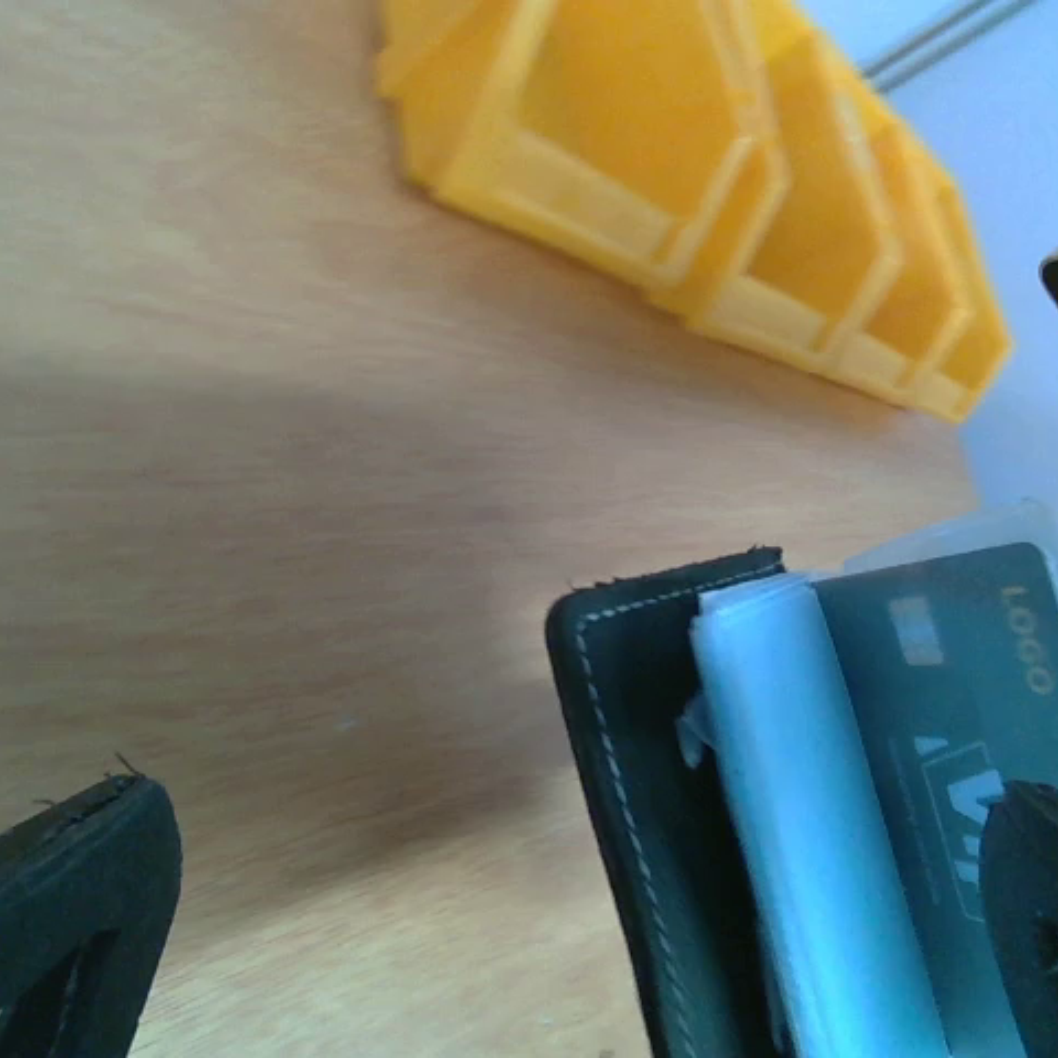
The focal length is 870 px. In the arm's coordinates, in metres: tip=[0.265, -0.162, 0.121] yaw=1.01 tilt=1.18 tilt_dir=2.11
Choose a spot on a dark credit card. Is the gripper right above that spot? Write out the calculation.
Dark credit card: pixel (977, 706)
Going straight down, the gripper lands at: (132, 893)
Offset right in the picture ~ 0.037 m
Offset up in the picture ~ 0.016 m
Picture right, in the arm's axes = (cos(yaw), sin(yaw)) = (cos(1.01), sin(1.01)) = (0.532, 0.847)
Picture up, in the arm's axes = (-sin(yaw), cos(yaw)) = (-0.847, 0.532)
Move = offset right * picture right + offset up * picture up = 0.037 * (0.532, 0.847) + 0.016 * (-0.847, 0.532) = (0.006, 0.040) m
Target = tip + move = (0.265, -0.162) + (0.006, 0.040) = (0.271, -0.122) m
Length of the move = sqrt(0.006**2 + 0.040**2) = 0.040 m
Lined up (within 0.02 m)? 0.040 >= 0.02, so no
